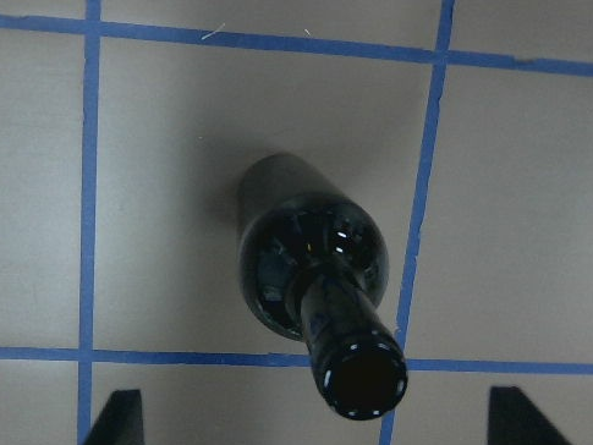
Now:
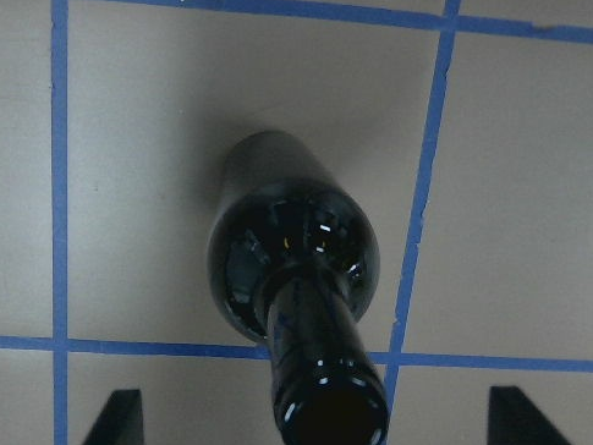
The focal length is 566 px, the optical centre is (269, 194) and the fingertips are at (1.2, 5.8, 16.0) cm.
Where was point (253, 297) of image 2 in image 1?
[284, 294]
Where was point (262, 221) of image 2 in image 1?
[287, 230]
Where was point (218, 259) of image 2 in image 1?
[249, 265]
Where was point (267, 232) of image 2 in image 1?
[292, 239]
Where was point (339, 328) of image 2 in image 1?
[362, 310]
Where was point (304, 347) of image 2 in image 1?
[334, 326]
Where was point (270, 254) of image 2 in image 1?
[296, 258]
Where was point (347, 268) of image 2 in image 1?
[363, 268]
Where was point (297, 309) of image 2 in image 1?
[326, 298]
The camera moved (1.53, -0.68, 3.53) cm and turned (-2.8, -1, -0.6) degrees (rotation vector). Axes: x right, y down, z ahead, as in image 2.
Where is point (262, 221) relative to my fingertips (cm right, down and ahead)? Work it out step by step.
Same point in image 1: (287, 230)
Lens distortion: small
Corrected for the turn = (287, 230) rotated by (2.8, 1, 0.6) degrees = (297, 203)
Parallax in x = 297 - 262 = 35 px
Pixels from centre = 297 - 269 = 28 px
Depth = (focal length × move right - pixels from centre × move ahead) / parallax = (566 × 1.53 - 28 × 3.53) / 35 = (865.98 - 98.84) / 35 = 767.14 / 35 = 21.9 cm
Right of the camera = (x - centre x) × depth / focal length = (262 - 269) × 21.9 / 566 = -0.3 cm
Down from the camera = (y - centre y) × depth / focal length = (221 - 194) × 21.9 / 566 = 1.0 cm
From the fingertips = (right, down, depth) - fingertips = (-0.3, 1.0, 21.9) - (1.2, 5.8, 16.0) = (-1.5, -4.8, 5.9) cm
Would closing now pinch that exact spot? no
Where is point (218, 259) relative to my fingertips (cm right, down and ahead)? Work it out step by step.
Same point in image 1: (249, 265)
Lens distortion: small
Corrected for the turn = (249, 265) rotated by (2.8, 1, 0.6) degrees = (258, 237)
Parallax in x = 258 - 218 = 40 px
Pixels from centre = 258 - 269 = -11 px
Depth = (focal length × move right - pixels from centre × move ahead) / parallax = (566 × 1.53 - (-11) × 3.53) / 40 = (865.98 - (-38.83)) / 40 = 904.81 / 40 = 22.6 cm
Right of the camera = (x - centre x) × depth / focal length = (218 - 269) × 22.6 / 566 = -2.0 cm
Down from the camera = (y - centre y) × depth / focal length = (259 - 194) × 22.6 / 566 = 2.6 cm
From the fingertips = (right, down, depth) - fingertips = (-2.0, 2.6, 22.6) - (1.2, 5.8, 16.0) = (-3.2, -3.2, 6.6) cm
Would closing now pinch that exact spot? no
